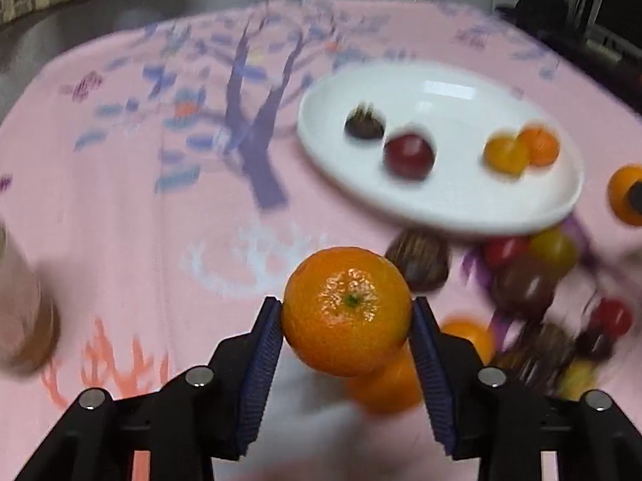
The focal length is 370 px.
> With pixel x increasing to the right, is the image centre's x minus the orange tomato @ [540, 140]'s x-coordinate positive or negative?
negative
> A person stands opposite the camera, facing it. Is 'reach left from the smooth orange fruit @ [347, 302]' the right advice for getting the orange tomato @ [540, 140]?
yes
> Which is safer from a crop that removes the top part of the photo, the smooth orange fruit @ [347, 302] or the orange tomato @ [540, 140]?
the smooth orange fruit
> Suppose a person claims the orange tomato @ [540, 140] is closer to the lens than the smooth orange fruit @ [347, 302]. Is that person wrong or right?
wrong
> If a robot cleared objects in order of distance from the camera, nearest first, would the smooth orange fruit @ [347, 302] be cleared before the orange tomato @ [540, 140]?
yes
